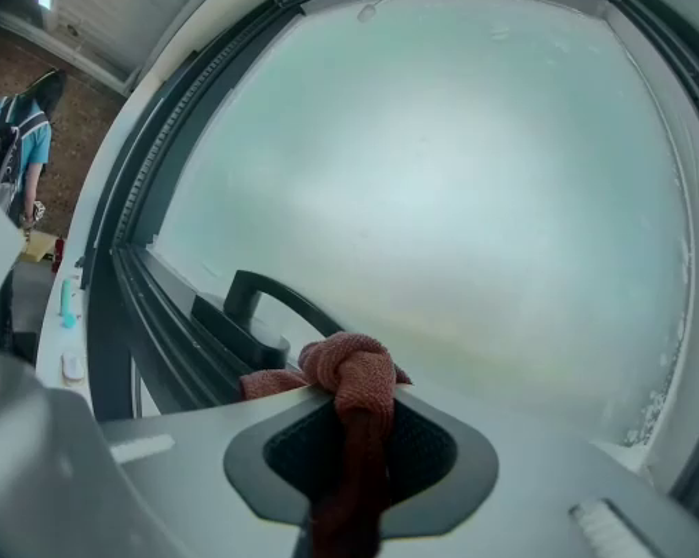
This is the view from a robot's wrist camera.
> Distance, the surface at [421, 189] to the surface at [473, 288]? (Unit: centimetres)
8.6 cm
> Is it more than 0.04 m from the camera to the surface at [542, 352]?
Yes.
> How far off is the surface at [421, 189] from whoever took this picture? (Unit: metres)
0.150 m or so.
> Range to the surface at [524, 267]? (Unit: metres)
I'd say 0.113 m.
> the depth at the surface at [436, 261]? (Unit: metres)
I'd estimate 0.138 m.
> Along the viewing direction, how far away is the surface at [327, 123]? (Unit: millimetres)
Somewhere near 205 mm.
